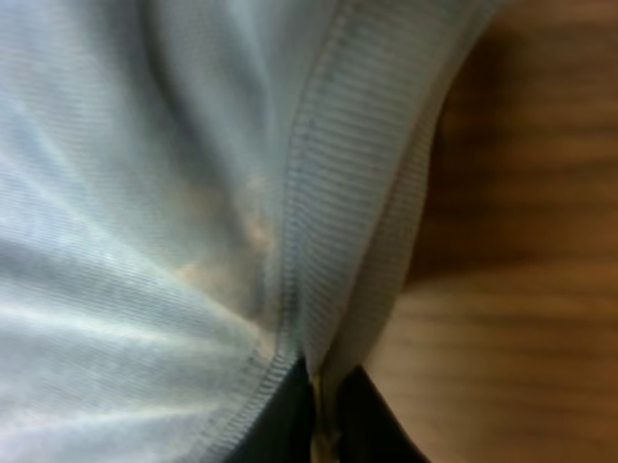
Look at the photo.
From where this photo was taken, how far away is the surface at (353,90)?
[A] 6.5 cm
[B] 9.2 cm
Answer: B
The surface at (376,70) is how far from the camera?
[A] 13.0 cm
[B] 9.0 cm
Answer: B
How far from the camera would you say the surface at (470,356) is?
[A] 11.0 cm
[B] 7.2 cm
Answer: A
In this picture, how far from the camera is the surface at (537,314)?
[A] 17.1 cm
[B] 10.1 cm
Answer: B
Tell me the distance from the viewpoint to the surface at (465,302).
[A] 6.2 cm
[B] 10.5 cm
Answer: B
